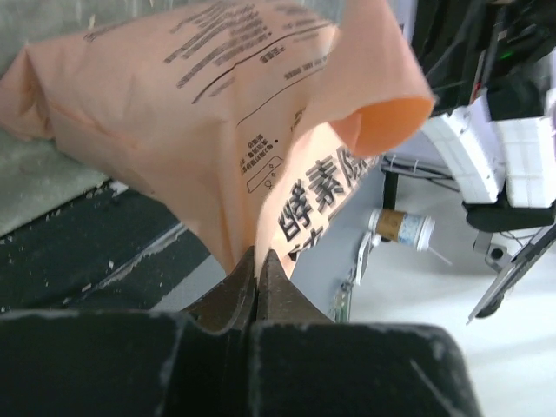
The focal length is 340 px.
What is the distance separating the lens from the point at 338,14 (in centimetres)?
44.2

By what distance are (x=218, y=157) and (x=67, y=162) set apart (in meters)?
0.116

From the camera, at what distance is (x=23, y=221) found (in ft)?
0.623

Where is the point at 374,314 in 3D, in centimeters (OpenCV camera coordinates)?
(29.5, 31.1, 101.9)

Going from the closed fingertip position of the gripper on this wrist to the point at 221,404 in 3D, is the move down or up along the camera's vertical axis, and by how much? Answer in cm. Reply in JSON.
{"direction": "down", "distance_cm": 1.7}

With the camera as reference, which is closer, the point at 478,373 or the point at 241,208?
the point at 241,208

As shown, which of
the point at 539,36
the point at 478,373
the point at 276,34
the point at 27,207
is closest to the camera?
the point at 276,34

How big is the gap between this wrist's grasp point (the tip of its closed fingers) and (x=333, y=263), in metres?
0.574

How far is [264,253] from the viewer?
12.6 centimetres

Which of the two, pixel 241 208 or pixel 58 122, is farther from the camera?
pixel 58 122

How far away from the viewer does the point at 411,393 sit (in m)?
0.030

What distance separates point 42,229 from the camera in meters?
0.198

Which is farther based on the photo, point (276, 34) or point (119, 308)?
point (119, 308)

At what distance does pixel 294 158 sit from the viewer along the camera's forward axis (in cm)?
14.1

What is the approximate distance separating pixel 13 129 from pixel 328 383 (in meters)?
0.207

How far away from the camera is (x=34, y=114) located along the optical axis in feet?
0.567

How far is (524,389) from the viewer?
2.923 ft

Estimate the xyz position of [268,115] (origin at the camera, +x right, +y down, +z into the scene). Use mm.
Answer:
(-4, -41, 146)

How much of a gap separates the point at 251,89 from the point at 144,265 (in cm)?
18.0

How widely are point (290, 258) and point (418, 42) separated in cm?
24.1

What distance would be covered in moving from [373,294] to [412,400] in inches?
41.76

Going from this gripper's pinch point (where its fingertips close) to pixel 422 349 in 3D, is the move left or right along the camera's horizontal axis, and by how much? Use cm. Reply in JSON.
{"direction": "right", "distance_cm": 2.0}

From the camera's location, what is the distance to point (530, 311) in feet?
2.851

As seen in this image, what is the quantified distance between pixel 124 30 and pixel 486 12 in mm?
290

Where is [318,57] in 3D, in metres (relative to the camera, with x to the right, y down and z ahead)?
(0.019, -0.068, 0.151)

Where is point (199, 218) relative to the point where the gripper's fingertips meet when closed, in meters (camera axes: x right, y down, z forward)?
(-0.029, -0.014, 0.002)

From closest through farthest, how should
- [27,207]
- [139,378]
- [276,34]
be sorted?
[139,378], [276,34], [27,207]
